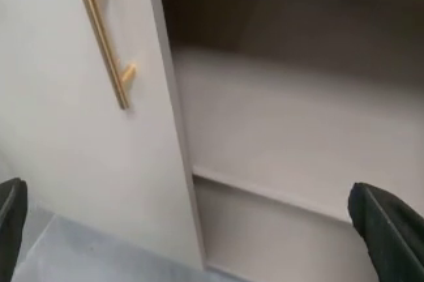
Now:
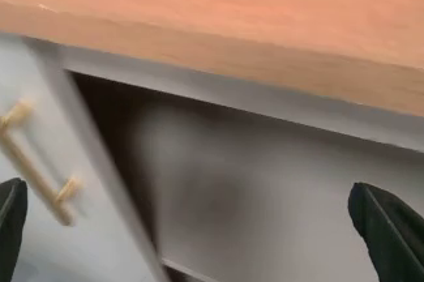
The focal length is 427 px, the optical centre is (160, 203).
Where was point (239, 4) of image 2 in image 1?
out of view
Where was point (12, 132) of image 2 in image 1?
[92, 18]
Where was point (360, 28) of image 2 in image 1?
out of view
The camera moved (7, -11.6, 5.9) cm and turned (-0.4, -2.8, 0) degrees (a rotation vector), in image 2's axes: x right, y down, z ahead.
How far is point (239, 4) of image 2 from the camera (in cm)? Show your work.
Same point in image 1: out of view, so can't triangulate
Estimated depth: about 17.3 cm
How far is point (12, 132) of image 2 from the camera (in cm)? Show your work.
Same point in image 1: (92, 18)
Lens distortion: small
Without the rotation = (92, 18) rotated by (0.4, 2.8, 0) degrees = (113, 16)
Shift in y = 16 - 132 = -116 px
Pixels from centre = 16 - 203 = -187 px
Depth = (focal length * move down - pixels from centre * move ahead) / shift = (427 * (-11.6) - (-187) * 5.9) / (-116) = (-4953.2 - (-1103.3)) / (-116) = -3849.9 / (-116) = 33.2 cm
